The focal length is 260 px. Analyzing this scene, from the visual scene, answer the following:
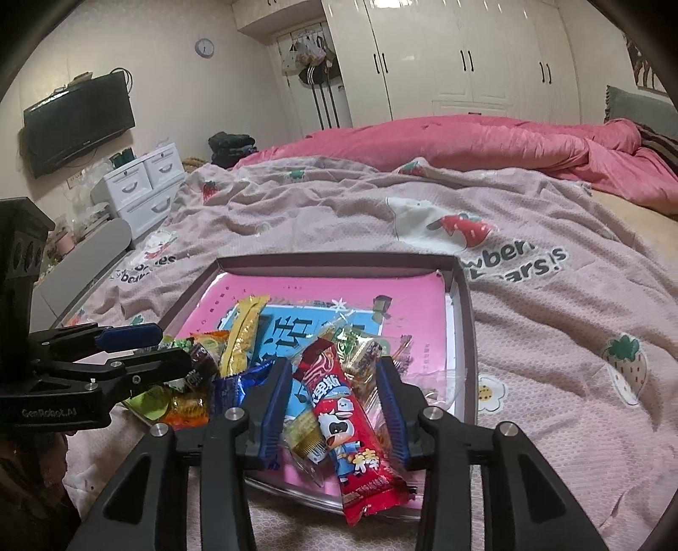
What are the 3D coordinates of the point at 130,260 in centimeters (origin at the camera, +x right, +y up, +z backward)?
(-49.4, 8.8, -47.7)

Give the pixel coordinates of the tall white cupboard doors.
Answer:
(466, 72)

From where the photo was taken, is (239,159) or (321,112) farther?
(321,112)

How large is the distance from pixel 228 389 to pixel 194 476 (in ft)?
0.278

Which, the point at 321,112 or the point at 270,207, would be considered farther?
the point at 321,112

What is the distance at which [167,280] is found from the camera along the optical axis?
355 mm

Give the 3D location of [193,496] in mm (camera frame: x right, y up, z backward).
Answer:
(-104, -145, -126)

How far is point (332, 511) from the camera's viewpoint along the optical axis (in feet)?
0.312

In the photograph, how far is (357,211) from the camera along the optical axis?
38.0 cm

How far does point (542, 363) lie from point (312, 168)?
56.9 cm

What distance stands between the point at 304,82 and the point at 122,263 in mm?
3181

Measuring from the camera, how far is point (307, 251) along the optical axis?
292 mm

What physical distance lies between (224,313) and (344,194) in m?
0.306

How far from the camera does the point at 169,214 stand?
62.8cm

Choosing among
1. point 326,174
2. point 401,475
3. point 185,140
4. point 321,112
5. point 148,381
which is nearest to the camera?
point 401,475

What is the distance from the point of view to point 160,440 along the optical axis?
2.26 inches

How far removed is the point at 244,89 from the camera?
6.430 ft

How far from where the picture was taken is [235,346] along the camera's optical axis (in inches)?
7.93
